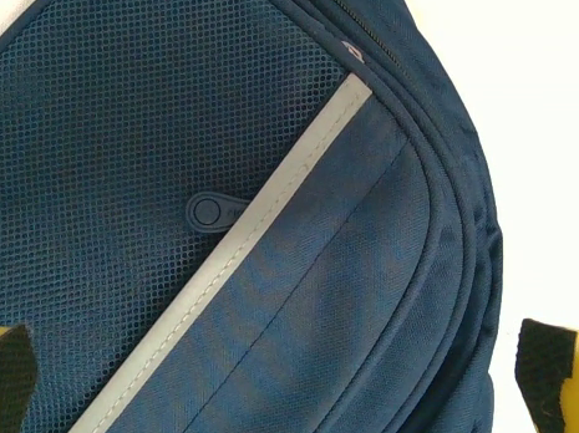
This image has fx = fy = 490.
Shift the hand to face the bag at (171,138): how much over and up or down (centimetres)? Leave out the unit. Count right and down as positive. -3.3, -1.2
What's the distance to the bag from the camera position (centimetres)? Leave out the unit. 16.0
